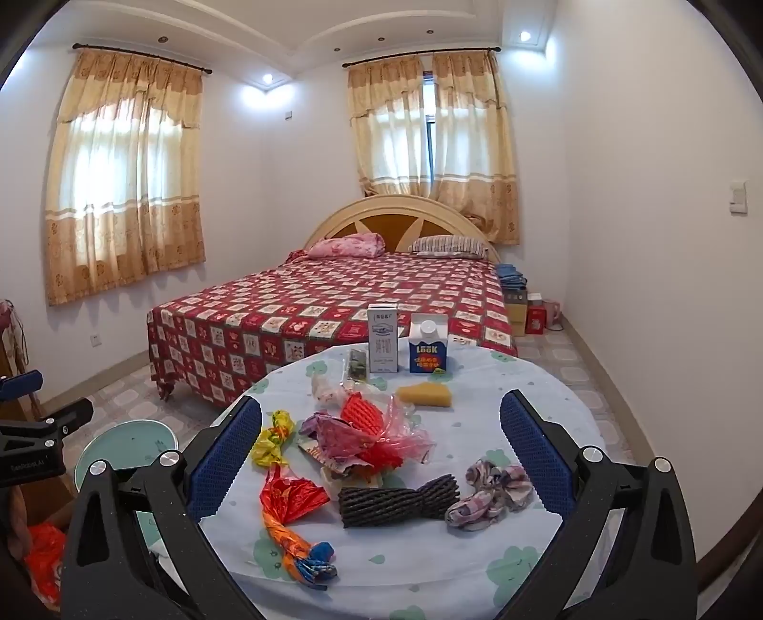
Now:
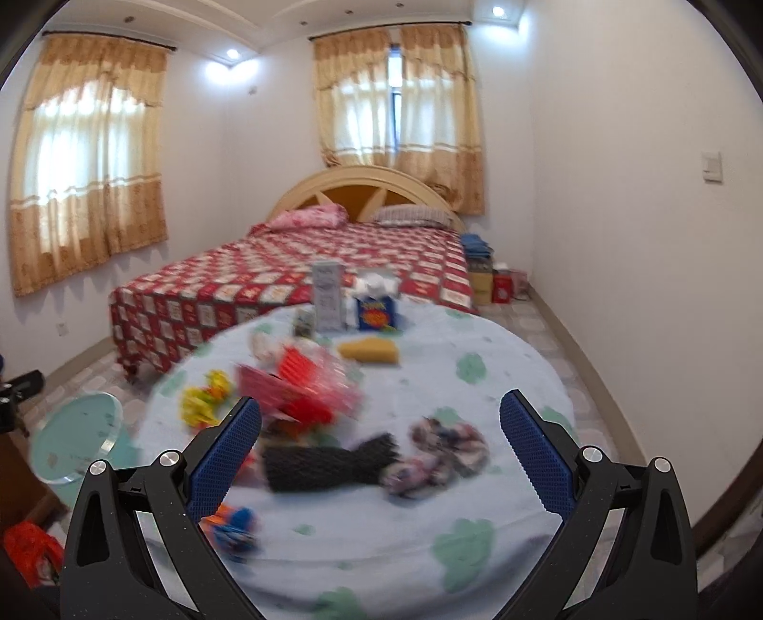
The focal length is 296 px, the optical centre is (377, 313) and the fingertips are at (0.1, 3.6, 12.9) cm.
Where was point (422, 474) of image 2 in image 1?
[480, 510]
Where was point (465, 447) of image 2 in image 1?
[515, 486]
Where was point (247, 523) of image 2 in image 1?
[326, 555]
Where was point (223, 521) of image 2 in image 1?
[306, 555]
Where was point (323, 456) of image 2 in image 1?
[392, 495]
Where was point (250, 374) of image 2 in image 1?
[331, 425]
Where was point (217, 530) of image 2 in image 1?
[302, 563]
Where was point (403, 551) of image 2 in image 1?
[463, 574]
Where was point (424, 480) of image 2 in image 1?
[481, 515]
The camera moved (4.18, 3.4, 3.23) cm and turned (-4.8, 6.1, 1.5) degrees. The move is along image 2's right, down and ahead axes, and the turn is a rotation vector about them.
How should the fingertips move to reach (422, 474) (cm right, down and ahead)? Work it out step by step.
Match in image 1: (480, 510)
Lens distortion: too large to triangulate
Estimated depth ≈ 21.7 cm
Right of the camera ≈ 3.8 cm
Down from the camera ≈ 13.4 cm
From the fingertips = (right, down, depth) - fingertips = (3.8, 13.4, 21.7) - (0.1, 3.6, 12.9) = (3.7, 9.8, 8.8) cm
Between the fingers? no
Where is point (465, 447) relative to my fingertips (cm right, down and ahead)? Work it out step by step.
Match in image 1: (515, 486)
Lens distortion: too large to triangulate
Estimated depth ≈ 24.6 cm
Right of the camera ≈ 8.2 cm
Down from the camera ≈ 12.5 cm
From the fingertips = (right, down, depth) - fingertips = (8.2, 12.5, 24.6) - (0.1, 3.6, 12.9) = (8.1, 8.9, 11.7) cm
Between the fingers? no
